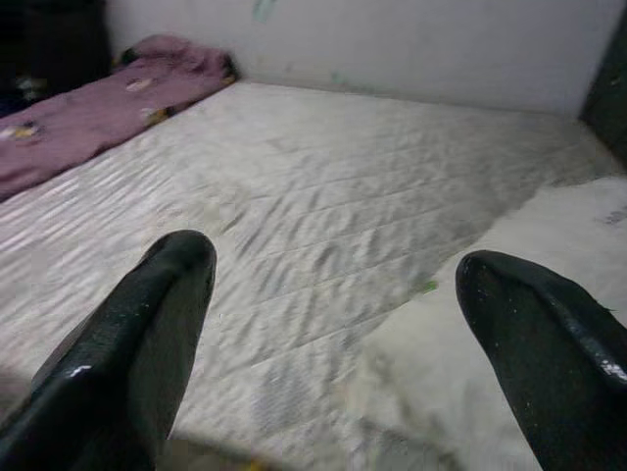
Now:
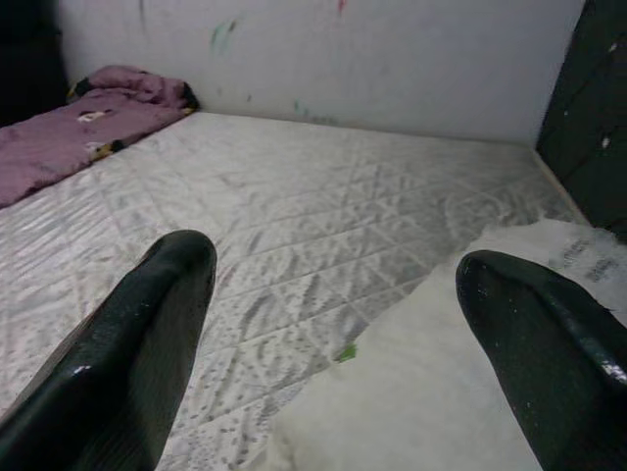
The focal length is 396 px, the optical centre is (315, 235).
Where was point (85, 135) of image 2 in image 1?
[137, 102]
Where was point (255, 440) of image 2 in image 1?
[342, 362]
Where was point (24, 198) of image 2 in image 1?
[91, 159]
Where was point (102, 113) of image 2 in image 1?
[149, 81]
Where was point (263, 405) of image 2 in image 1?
[344, 335]
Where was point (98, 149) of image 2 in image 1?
[152, 115]
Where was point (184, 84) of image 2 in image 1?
[226, 54]
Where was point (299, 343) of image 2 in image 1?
[369, 286]
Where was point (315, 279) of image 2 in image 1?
[376, 233]
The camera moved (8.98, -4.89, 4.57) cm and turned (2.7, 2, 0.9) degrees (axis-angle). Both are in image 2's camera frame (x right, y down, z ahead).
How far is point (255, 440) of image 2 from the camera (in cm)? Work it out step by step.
In image 1: (342, 362)
Lens distortion: small
Corrected for the turn = (342, 362) rotated by (-2.7, -2, -0.9) degrees = (331, 382)
Parallax in x = 331 - 255 = 76 px
Pixels from centre = 331 - 315 = 16 px
Depth = (focal length * move right - pixels from centre * move ahead) / parallax = (396 * 8.98 - 16 * 4.57) / 76 = (3556.08 - 73.12) / 76 = 3482.96 / 76 = 45.8 cm
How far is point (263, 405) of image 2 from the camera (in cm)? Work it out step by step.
In image 1: (344, 335)
Lens distortion: small
Corrected for the turn = (344, 335) rotated by (-2.7, -2, -0.9) degrees = (332, 355)
Parallax in x = 332 - 263 = 69 px
Pixels from centre = 332 - 315 = 17 px
Depth = (focal length * move right - pixels from centre * move ahead) / parallax = (396 * 8.98 - 17 * 4.57) / 69 = (3556.08 - 77.69) / 69 = 3478.39 / 69 = 50.4 cm
